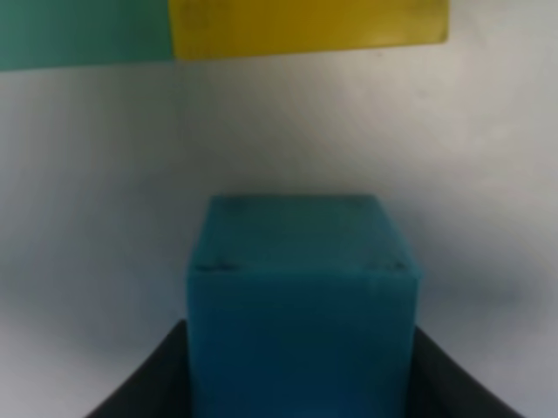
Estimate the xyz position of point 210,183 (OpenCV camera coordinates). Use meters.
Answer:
(-0.017, -0.006, 0.135)

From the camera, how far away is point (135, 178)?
0.136 metres

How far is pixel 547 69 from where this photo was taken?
0.121m

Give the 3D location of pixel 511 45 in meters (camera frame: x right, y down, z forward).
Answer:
(0.052, -0.036, 0.120)

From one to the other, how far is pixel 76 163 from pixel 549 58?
11.5 centimetres

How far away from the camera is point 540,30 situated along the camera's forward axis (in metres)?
0.118

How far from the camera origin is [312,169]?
0.132 meters

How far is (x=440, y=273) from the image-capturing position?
0.465 feet

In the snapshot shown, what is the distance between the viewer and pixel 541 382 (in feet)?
0.528

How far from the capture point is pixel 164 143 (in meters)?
0.131

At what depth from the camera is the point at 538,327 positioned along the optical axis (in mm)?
151

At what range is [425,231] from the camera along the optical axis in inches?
5.39

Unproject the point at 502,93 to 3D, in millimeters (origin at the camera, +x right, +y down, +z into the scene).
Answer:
(52, -26, 123)
